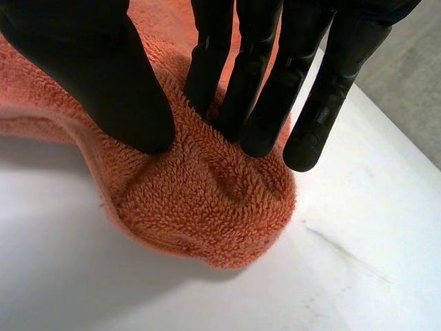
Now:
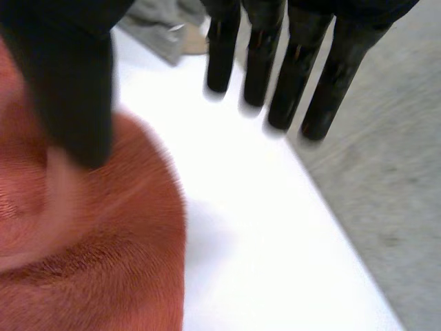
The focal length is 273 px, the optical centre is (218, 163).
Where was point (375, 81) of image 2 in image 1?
out of view
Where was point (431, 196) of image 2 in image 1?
out of view
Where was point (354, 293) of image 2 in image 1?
[438, 187]
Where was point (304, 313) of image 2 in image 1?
[407, 195]
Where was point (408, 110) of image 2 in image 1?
out of view
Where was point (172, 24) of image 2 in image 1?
out of view
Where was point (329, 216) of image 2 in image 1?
[393, 127]
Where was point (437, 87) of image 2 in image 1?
out of view
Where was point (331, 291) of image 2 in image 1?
[420, 182]
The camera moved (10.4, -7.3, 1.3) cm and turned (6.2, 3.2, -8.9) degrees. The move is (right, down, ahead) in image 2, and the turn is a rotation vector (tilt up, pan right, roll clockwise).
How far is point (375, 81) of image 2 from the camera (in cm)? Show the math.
Match in image 1: out of view, so can't triangulate
Depth by eye ~ 56.5 cm
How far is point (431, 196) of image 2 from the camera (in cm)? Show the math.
Match in image 1: out of view, so can't triangulate
Depth by eye ~ 48.7 cm
